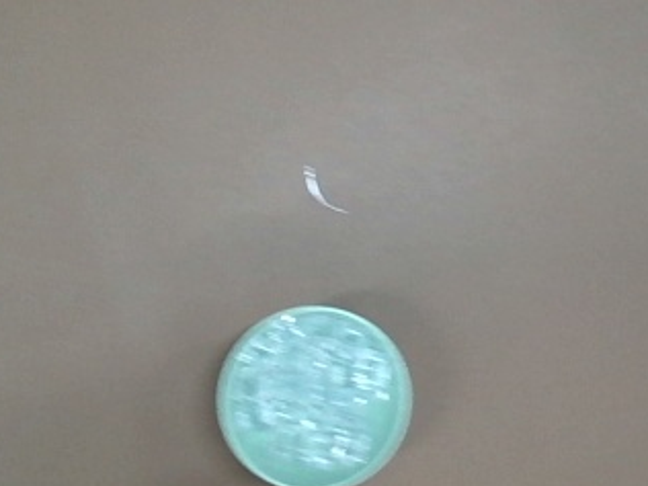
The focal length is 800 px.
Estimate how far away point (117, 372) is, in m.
0.599
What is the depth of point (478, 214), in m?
0.644
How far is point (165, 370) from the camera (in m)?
0.605
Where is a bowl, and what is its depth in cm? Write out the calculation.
Position in the image: (314, 398)
Endpoints: (216, 399), (413, 399)
Apparent size = 413 - 216 = 197 px
Actual size ≈ 14.2 cm
Depth = focal length · actual size / apparent size = 800 · 14.2 / 197 = 57.7 cm
